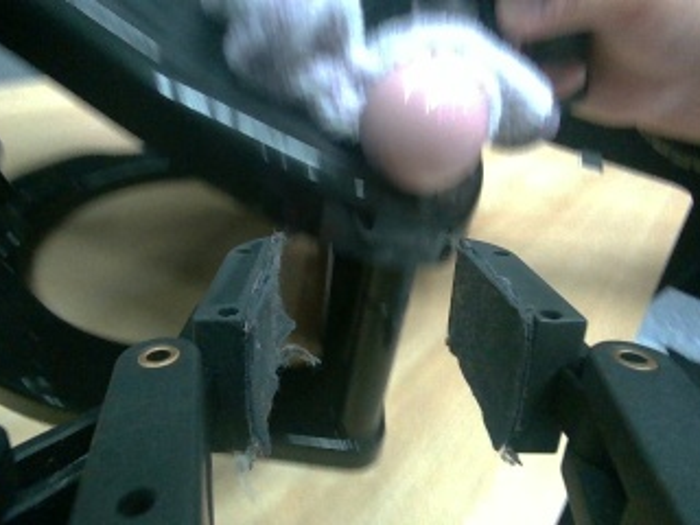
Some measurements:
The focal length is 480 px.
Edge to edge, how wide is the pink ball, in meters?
0.030 m
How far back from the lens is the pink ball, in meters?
0.106 m
